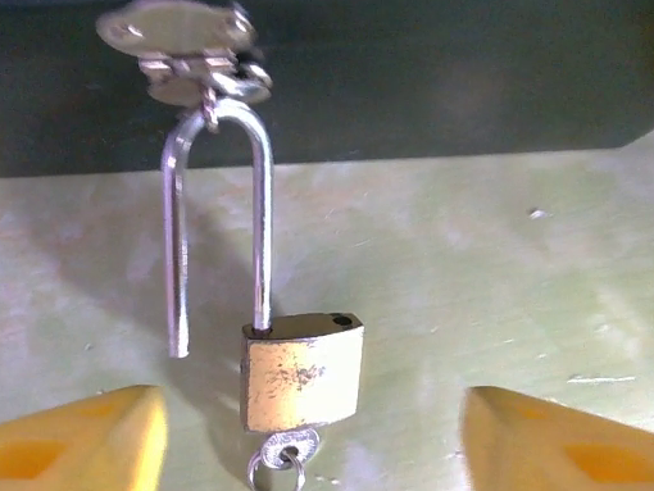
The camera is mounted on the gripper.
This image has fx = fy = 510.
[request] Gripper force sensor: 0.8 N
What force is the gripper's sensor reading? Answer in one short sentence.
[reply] The gripper's force sensor reads 0.8 N.
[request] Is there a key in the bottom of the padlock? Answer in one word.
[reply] Yes
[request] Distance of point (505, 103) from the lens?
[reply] 11.2 cm
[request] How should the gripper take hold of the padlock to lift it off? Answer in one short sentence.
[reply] Grip the body by its sides and ease the long shackle out of the loop it hangs from.
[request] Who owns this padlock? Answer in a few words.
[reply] Can't tell from the photo.
